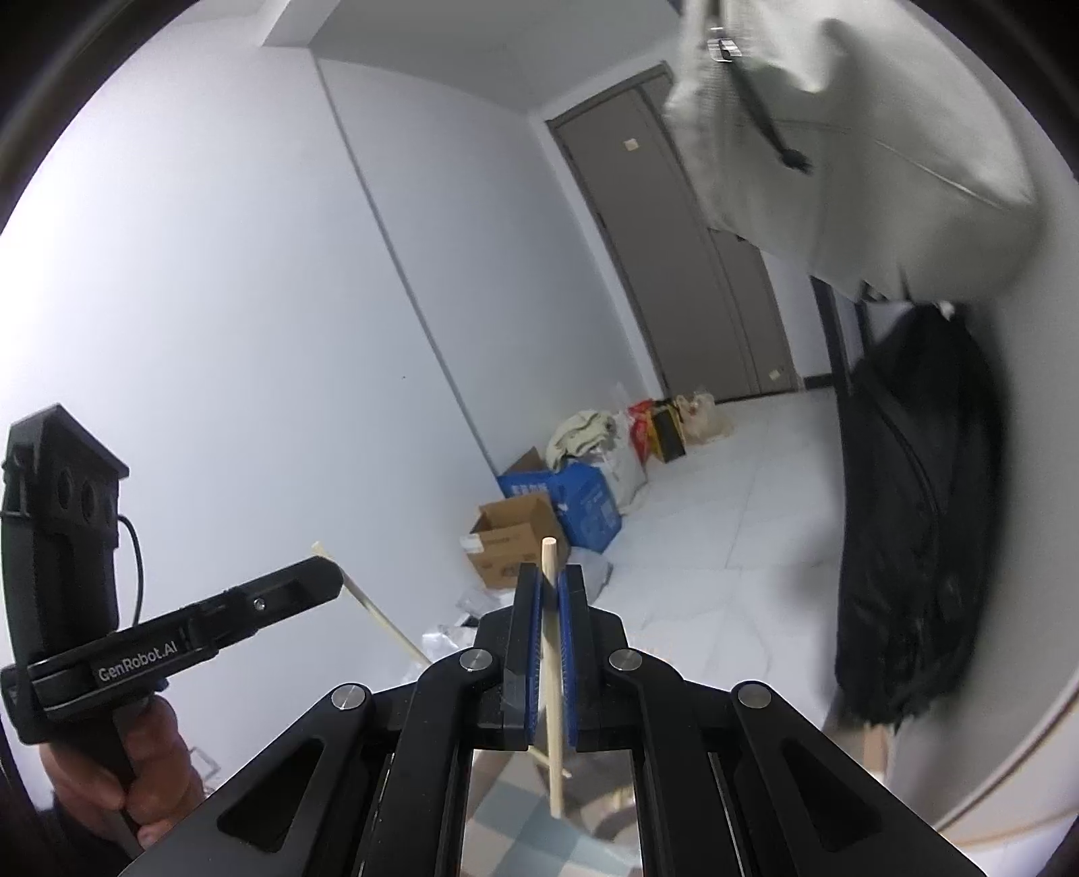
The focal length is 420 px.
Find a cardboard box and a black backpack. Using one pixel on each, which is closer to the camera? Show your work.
Cardboard box: at (507, 534), depth ≈ 117.2 cm
Black backpack: at (893, 601), depth ≈ 24.3 cm
Depths: 24.3 < 117.2
Closer: black backpack
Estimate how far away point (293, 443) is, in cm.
92.0
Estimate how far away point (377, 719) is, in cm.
6.4
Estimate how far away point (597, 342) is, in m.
2.140
